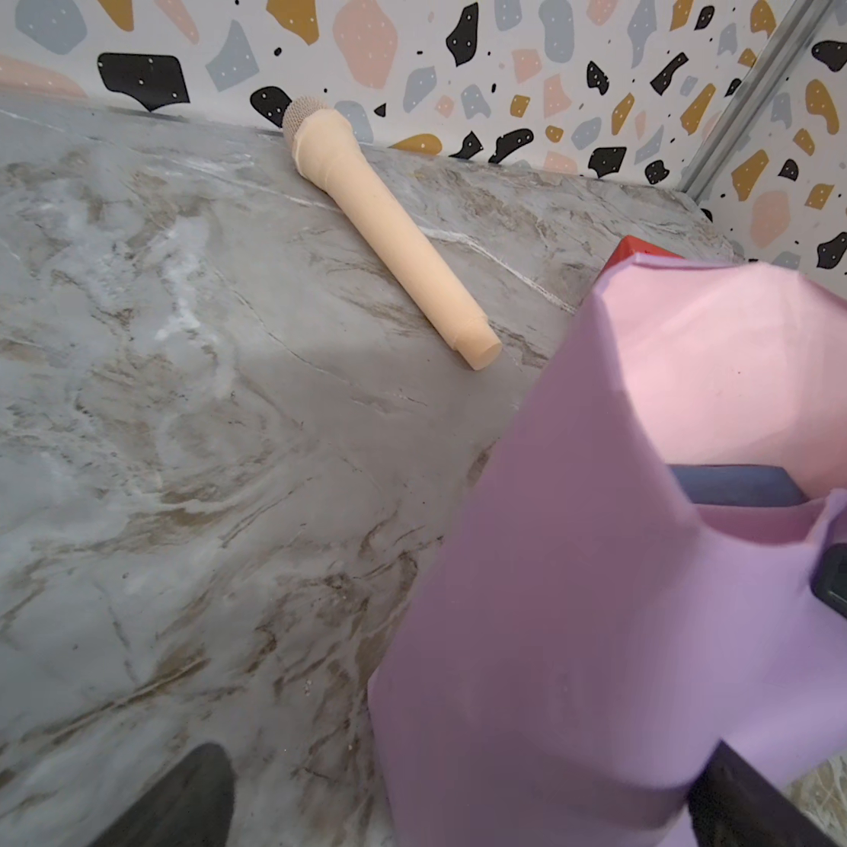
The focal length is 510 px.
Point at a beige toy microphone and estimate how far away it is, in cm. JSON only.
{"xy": [330, 160], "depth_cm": 36.2}
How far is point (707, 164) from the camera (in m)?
0.703
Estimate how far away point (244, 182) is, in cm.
36.8
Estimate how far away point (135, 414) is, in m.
0.246
